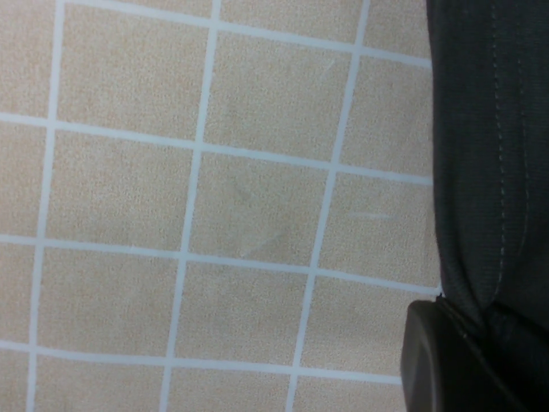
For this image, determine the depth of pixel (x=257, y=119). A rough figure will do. 179 mm
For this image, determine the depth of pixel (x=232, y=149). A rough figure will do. 180 mm
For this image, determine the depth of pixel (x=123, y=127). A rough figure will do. 173 mm
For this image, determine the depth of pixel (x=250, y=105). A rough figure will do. 178 mm
